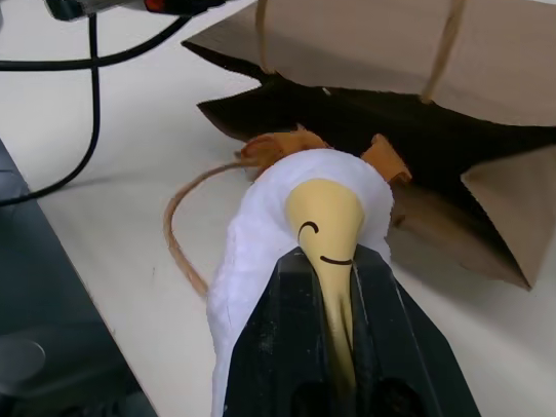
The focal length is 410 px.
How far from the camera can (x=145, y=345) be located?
0.239m

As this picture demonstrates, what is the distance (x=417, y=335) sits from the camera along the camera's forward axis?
0.206 ft

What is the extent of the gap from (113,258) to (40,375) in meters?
0.169

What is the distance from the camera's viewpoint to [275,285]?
70 mm

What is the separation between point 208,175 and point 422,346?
0.251 meters

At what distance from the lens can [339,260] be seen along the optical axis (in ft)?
0.249

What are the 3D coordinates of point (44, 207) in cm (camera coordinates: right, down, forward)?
(-17.8, 0.0, 31.0)

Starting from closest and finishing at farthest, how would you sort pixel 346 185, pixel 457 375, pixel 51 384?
pixel 457 375
pixel 346 185
pixel 51 384

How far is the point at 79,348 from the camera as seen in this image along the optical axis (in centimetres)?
39.7

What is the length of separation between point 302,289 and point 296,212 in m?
0.028

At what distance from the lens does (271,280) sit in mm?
72

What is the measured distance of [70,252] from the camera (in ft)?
0.936

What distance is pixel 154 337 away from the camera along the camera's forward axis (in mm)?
242

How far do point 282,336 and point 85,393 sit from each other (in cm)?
42.4

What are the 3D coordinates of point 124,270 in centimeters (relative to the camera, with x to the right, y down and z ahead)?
(-10.3, 4.2, 27.3)

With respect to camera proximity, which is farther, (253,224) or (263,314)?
(253,224)

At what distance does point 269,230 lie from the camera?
10.5 cm

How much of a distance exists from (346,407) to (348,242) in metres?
0.031

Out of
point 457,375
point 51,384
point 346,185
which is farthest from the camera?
point 51,384

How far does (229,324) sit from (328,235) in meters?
0.036

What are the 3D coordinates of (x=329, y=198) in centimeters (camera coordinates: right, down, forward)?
(1.1, -0.2, 8.9)

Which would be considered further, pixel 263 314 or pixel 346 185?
pixel 346 185
